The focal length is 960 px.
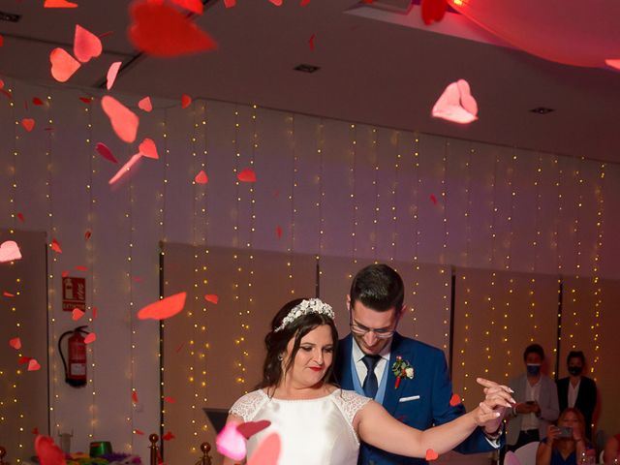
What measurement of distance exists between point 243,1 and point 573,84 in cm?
266

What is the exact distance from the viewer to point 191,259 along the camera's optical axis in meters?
7.30

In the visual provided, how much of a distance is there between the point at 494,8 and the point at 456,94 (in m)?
0.60

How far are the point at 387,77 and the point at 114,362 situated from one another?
283 centimetres

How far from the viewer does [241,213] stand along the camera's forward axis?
757cm

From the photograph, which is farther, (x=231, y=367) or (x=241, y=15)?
(x=231, y=367)

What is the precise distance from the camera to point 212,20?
5352mm

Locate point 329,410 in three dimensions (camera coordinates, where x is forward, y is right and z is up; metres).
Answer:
(3.16, 0.07, -0.58)

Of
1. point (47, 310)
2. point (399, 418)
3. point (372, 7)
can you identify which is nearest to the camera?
point (399, 418)

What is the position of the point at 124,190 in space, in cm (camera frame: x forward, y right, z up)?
(713, -137, 31)

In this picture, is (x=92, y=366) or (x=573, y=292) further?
(x=573, y=292)

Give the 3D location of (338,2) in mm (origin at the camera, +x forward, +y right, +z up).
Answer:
(5059, 150, 1207)

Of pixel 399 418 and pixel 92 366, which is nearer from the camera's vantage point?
pixel 399 418

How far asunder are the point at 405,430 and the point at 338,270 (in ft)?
16.2

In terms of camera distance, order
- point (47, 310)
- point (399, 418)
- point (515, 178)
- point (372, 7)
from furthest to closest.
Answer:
point (515, 178) > point (47, 310) > point (372, 7) > point (399, 418)

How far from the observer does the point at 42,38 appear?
5.83 m

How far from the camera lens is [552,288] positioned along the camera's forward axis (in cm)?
910

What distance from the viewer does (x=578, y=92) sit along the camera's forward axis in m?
6.80

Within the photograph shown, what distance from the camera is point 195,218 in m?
7.38

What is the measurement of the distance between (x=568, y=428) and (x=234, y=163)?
3.17 m

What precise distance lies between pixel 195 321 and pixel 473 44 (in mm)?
2994

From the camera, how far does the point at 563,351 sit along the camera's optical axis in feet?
29.9

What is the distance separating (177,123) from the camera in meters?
7.34
